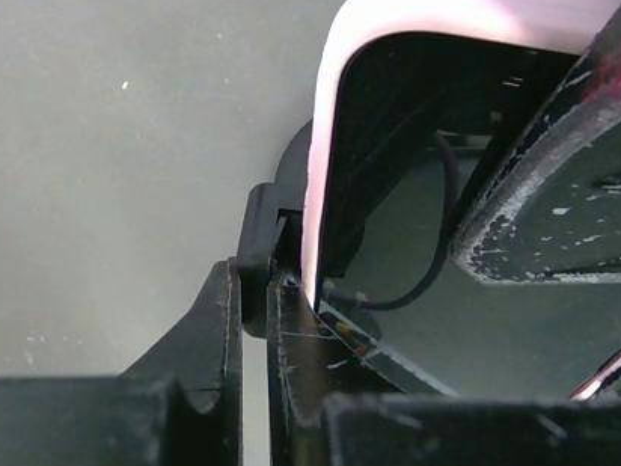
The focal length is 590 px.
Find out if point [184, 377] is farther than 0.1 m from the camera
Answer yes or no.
No.
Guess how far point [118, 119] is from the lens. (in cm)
33.5
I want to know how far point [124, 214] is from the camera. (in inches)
13.1
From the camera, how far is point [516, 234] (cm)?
9.4
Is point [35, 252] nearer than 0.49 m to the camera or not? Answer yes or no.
Yes.
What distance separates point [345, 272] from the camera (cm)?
14.9
